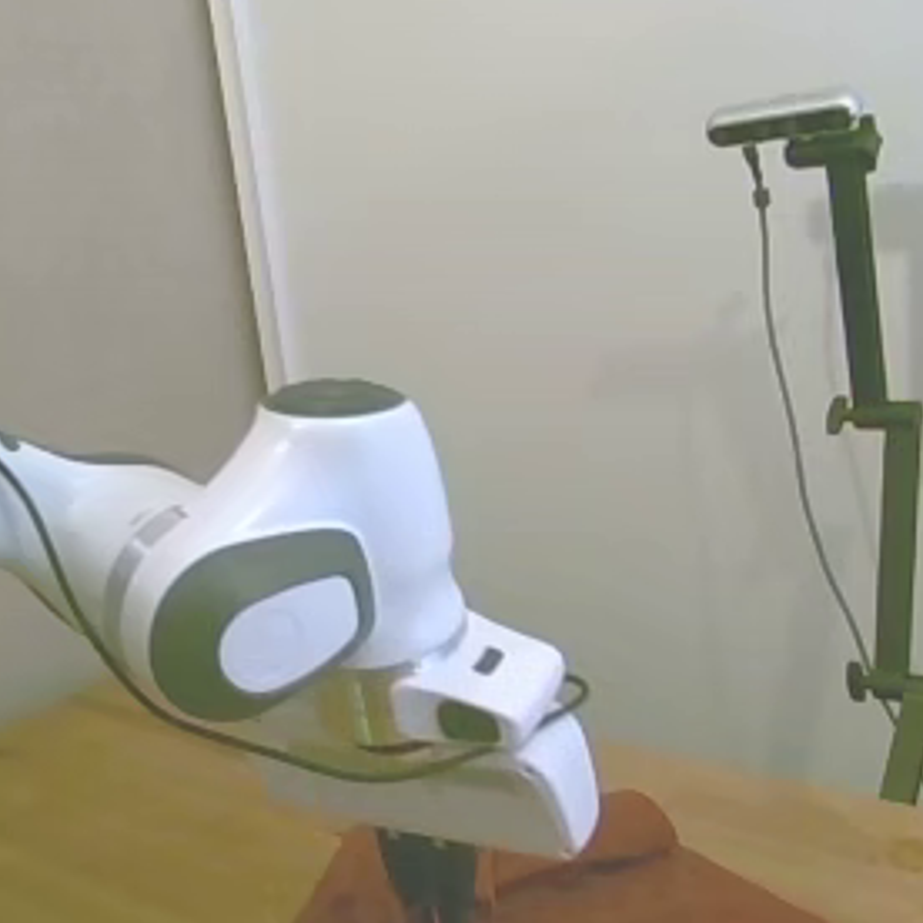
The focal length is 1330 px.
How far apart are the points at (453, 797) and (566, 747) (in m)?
0.072
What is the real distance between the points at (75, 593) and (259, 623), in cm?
11.5
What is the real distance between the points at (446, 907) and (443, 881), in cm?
2.0
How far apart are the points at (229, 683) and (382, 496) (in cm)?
11.1
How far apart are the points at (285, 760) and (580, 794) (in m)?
0.171
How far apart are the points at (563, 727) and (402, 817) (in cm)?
11.1
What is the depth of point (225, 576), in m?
0.571
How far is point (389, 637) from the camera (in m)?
0.642
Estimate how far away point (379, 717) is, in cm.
65.9
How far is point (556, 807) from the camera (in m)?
0.658
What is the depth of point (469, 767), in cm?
68.3
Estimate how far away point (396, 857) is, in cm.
74.7
